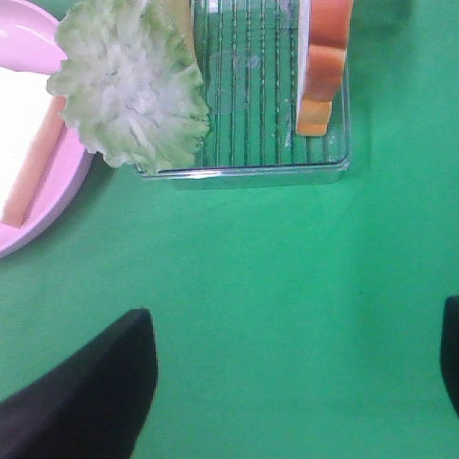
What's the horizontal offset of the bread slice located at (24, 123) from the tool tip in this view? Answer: left by 18.2 cm
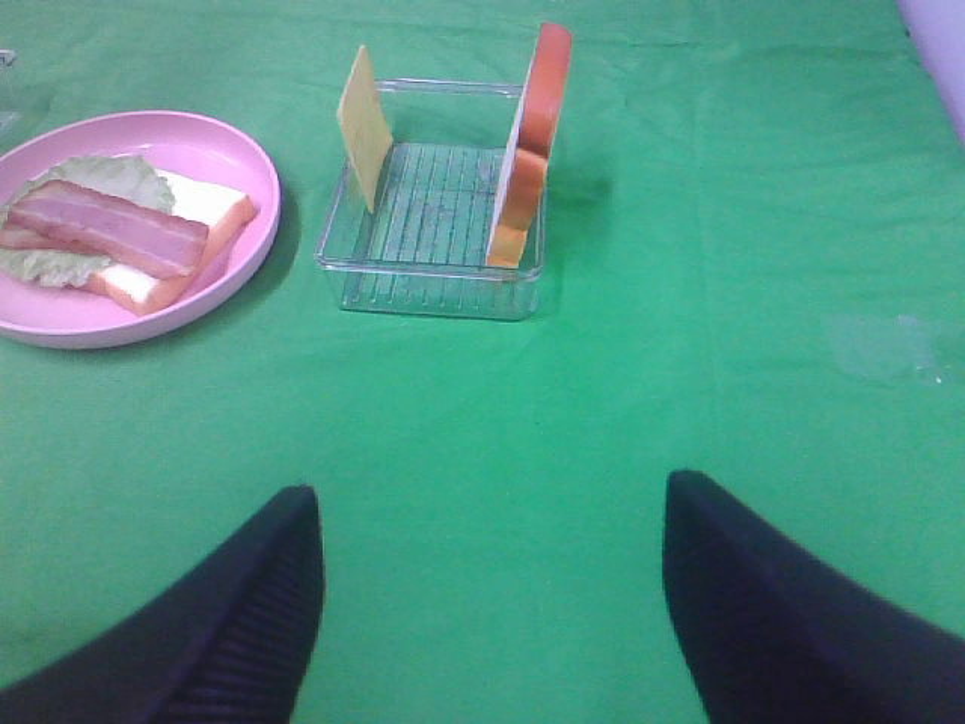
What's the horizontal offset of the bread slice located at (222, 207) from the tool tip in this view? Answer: left by 16.2 cm
